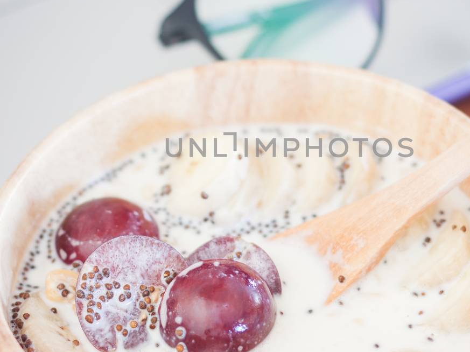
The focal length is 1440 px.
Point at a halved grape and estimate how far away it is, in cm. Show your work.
Position in the image: (124, 289)
Endpoints: (91, 343), (155, 238)
Apparent size = √((155 − 91)² + (343 − 238)²) = 123 px
Physical size ≈ 2.6 cm
Depth = focal length × physical size ÷ apparent size = 1440 × 2.6 ÷ 123 = 30.4 cm
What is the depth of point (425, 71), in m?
0.405
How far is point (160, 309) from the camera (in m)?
0.306
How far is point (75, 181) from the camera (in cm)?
34.3
